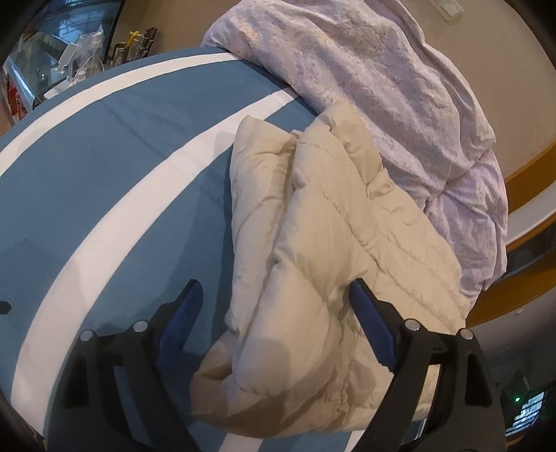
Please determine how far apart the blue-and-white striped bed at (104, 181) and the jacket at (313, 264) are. Approximately 145 millimetres
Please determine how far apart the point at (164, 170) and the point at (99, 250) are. Approximately 76 millimetres
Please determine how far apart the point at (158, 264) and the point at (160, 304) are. Approximately 25 millimetres
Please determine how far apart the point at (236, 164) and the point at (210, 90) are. Approximately 151 millimetres
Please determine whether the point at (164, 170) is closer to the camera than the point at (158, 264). No
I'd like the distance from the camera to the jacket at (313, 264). Approximately 99 millimetres
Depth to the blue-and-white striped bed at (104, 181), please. Approximately 110 millimetres
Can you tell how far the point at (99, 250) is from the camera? Approximately 95 millimetres
